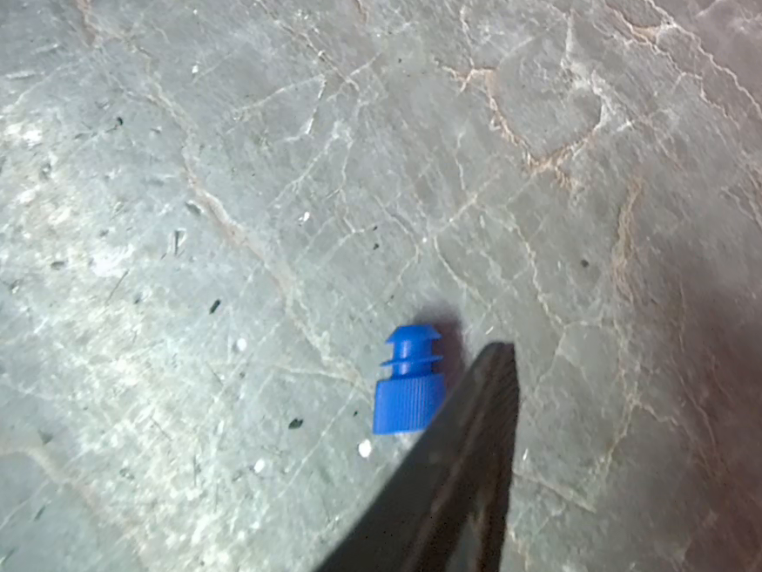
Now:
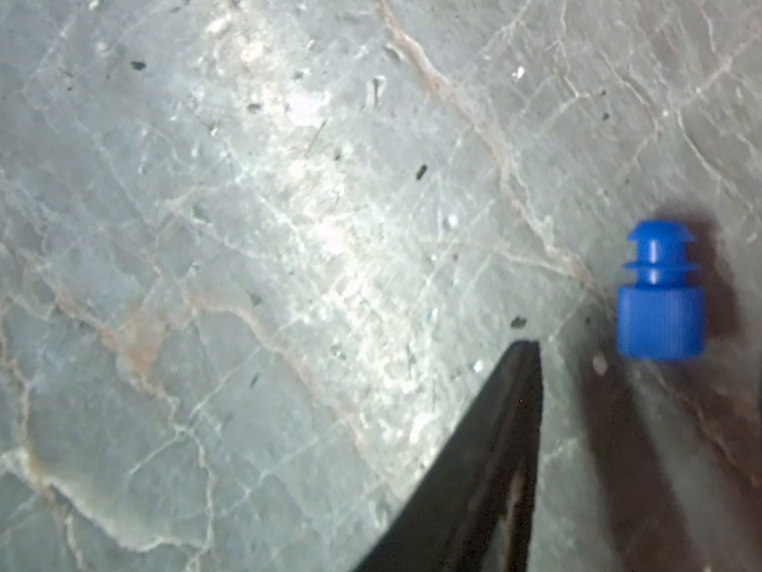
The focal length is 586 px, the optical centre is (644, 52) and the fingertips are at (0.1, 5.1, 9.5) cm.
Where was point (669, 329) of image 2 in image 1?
[413, 410]
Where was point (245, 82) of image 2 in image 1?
[50, 243]
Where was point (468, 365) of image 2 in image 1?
[249, 467]
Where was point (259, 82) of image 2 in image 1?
[65, 242]
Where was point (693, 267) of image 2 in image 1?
[437, 357]
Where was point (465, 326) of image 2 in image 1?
[248, 433]
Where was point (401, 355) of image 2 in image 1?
[188, 467]
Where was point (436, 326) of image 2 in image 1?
[222, 437]
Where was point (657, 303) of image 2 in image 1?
[405, 390]
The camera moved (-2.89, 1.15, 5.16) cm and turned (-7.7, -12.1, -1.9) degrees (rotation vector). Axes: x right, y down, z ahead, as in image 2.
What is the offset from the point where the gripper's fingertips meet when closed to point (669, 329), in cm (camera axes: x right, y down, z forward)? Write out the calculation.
Same point in image 1: (413, 410)
Lens distortion: small
Without the rotation = (413, 410) rotated by (7.7, 12.1, 1.9) degrees = (548, 288)
Shift in x = 548 - 669 = -121 px
Pixels from centre = 548 - 644 = -96 px
Depth = (focal length * move right - pixels from centre * move ahead) / shift = (586 * (-2.89) - (-96) * 5.16) / (-121) = (-1693.54 - (-495.36)) / (-121) = -1198.18 / (-121) = 9.9 cm
Right of the camera ≈ 0.4 cm
Down from the camera ≈ 4.4 cm
From the fingertips = (right, down, depth) - fingertips = (0.4, 4.4, 9.9) - (0.1, 5.1, 9.5) = (0.3, -0.7, 0.4) cm
Between the fingers? maybe
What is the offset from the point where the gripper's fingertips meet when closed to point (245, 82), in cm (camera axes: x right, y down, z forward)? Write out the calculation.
Same point in image 1: (50, 243)
Lens distortion: small, but non-square pixels can throw off triangulation
Estimated depth ≈ 11.7 cm
Right of the camera = (x - centre x) * depth / focal length = (245 - 644) * 11.7 / 586 = -8.0 cm
Down from the camera = (y - centre y) * depth / focal length = (82 - 52) * 11.7 / 586 = 0.6 cm
From the fingertips = (right, down, depth) - fingertips = (-8.0, 0.6, 11.7) - (0.1, 5.1, 9.5) = (-8.1, -4.5, 2.2) cm
Between the fingers? no
